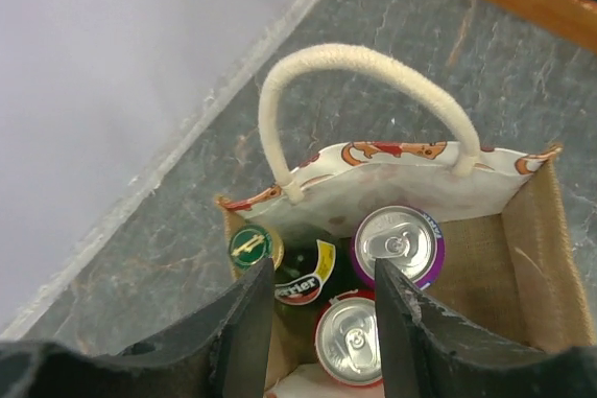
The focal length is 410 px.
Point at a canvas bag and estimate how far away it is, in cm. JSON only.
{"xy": [495, 190], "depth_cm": 28.6}
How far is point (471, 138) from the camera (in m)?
0.208
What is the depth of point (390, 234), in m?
0.275
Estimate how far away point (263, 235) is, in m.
0.214
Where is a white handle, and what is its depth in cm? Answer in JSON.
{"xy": [330, 55], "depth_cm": 15.9}
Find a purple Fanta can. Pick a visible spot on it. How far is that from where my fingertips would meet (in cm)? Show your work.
Where the fingertips would meet: at (322, 264), depth ≈ 14.9 cm
Purple Fanta can: at (398, 233), depth ≈ 27.4 cm
Ahead = object depth - fingertip depth = 27.4 - 14.9 = 12.5 cm
Right of the fingertips ≈ 4.9 cm
Down from the fingertips ≈ -0.4 cm
Total distance = √(ahead² + right² + down²) = √(12.5² + 4.9² + (-0.4)²) = 13.4 cm
